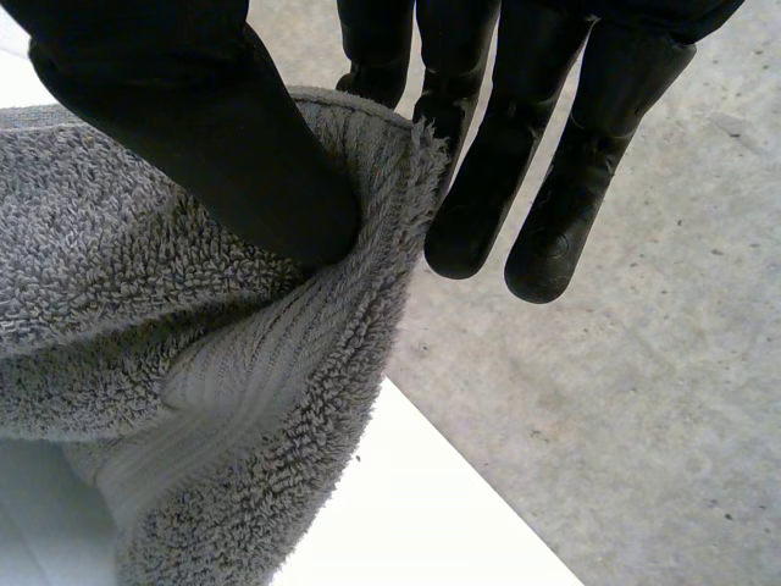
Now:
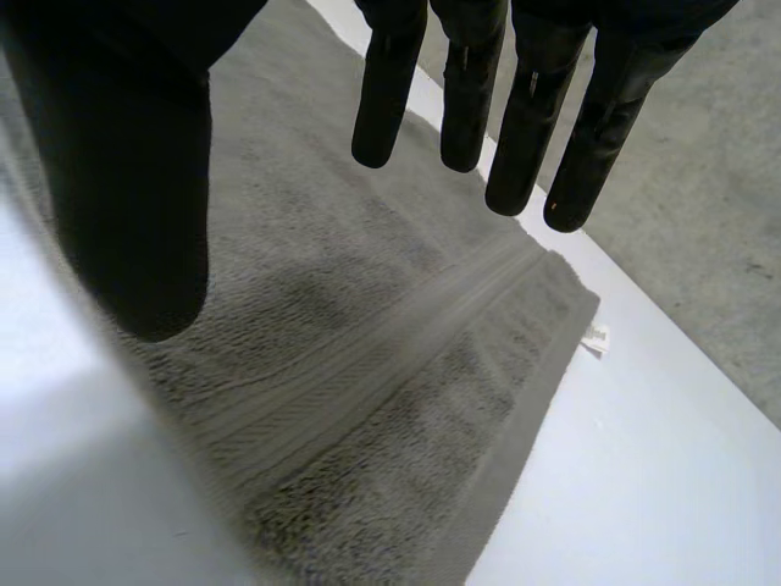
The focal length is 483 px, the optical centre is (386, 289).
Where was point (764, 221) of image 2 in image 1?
[537, 397]
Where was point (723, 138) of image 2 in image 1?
[502, 332]
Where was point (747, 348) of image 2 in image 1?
[539, 500]
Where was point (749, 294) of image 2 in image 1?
[535, 455]
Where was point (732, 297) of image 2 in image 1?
[524, 457]
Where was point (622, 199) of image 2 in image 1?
[437, 375]
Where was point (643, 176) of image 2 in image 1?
[451, 357]
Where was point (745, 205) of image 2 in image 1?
[523, 384]
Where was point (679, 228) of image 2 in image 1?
[480, 401]
